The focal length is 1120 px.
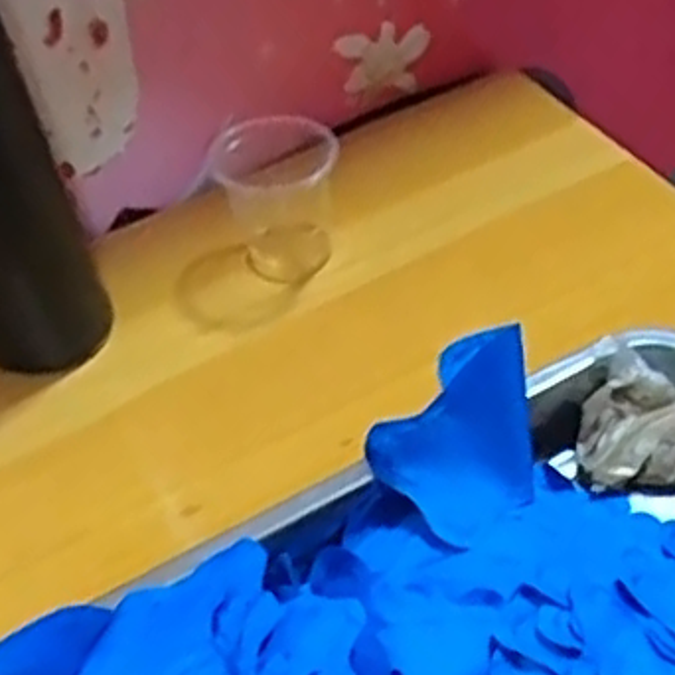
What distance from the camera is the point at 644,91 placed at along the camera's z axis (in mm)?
1410

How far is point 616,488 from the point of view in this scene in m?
0.504

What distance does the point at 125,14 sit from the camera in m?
0.686

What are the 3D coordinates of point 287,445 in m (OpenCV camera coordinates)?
(-0.025, 0.054, 0.564)

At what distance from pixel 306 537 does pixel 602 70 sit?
3.555ft

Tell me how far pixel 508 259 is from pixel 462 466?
18.2cm

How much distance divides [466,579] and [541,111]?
1.445ft

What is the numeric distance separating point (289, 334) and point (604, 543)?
238 millimetres

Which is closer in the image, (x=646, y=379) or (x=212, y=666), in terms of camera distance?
(x=212, y=666)

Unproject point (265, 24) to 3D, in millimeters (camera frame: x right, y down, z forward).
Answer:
(-41, -186, 729)

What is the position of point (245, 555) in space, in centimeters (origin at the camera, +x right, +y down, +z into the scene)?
(-3.6, 8.5, 43.9)

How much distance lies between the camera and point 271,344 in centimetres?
62.8

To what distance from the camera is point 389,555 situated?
0.461 metres

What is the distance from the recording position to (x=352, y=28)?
0.779 m

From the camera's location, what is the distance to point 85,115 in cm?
69.0

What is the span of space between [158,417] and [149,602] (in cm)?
17.4

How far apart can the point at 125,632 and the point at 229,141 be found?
0.300m

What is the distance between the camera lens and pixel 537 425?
519 mm

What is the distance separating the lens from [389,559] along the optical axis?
458 mm
